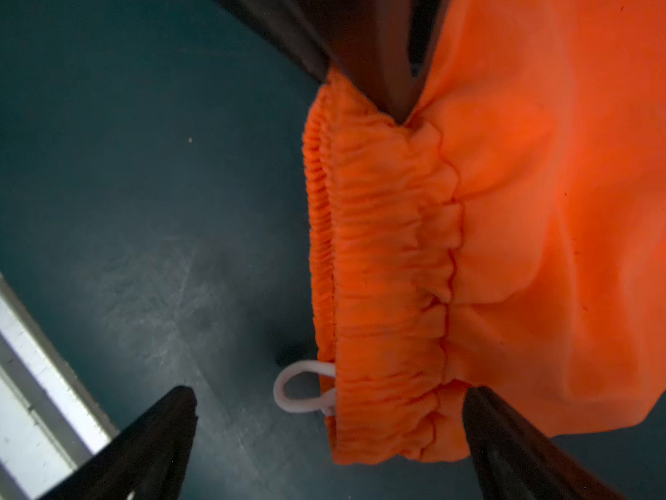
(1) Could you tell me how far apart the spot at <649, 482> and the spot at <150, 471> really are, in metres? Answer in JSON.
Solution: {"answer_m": 0.302}
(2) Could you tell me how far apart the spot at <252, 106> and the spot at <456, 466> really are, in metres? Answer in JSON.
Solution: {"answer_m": 0.234}
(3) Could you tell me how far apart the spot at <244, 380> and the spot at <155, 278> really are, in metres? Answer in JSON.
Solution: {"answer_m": 0.071}
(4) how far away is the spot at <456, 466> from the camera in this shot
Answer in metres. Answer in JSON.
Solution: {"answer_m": 0.172}
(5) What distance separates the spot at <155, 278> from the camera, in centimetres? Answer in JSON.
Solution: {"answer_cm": 14.6}
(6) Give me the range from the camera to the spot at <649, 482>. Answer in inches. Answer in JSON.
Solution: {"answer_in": 7.8}
